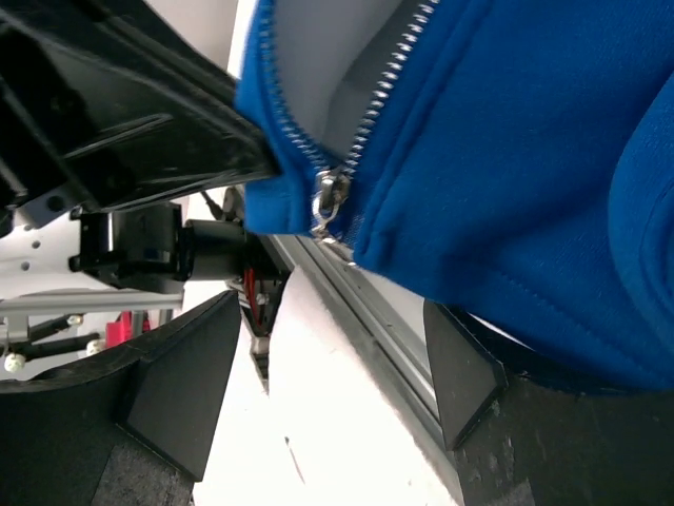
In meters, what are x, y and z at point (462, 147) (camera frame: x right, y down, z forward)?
(0.030, -0.026, 0.105)

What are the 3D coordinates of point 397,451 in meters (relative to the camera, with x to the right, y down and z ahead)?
(0.029, 0.113, 0.230)

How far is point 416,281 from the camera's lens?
12.3cm

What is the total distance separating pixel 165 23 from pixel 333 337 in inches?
8.48

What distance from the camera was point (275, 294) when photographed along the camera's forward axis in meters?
0.388

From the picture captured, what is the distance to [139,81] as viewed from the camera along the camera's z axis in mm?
129

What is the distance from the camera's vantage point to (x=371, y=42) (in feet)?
0.350

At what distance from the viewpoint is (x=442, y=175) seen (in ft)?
0.356

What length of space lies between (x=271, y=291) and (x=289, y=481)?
16.5 cm

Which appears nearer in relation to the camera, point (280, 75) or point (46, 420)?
point (46, 420)

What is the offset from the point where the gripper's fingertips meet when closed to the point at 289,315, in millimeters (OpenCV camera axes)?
(-44, 38, 209)

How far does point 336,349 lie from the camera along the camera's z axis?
29.0 cm

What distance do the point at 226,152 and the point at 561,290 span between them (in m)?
0.107

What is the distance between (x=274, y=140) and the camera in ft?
0.391

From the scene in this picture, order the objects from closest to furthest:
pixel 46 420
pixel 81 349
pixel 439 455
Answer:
pixel 46 420 < pixel 439 455 < pixel 81 349

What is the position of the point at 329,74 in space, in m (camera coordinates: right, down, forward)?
(-0.005, -0.047, 0.110)

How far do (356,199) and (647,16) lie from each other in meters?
0.077

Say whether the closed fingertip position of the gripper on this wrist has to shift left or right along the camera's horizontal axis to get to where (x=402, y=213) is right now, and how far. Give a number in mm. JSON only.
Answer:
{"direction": "right", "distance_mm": 21}

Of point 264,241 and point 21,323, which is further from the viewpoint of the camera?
point 21,323

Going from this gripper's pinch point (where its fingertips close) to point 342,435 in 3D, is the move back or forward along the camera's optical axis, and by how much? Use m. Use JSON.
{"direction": "forward", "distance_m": 0.129}

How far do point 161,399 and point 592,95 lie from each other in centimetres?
11.8

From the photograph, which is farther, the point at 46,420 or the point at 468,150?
the point at 468,150

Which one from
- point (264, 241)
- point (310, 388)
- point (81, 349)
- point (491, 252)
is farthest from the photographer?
point (81, 349)

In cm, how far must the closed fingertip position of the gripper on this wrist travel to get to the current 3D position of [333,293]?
16.1

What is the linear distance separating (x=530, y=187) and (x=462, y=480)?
7.4 centimetres

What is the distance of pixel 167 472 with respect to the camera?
0.090 metres

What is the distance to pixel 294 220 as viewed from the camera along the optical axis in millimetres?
132
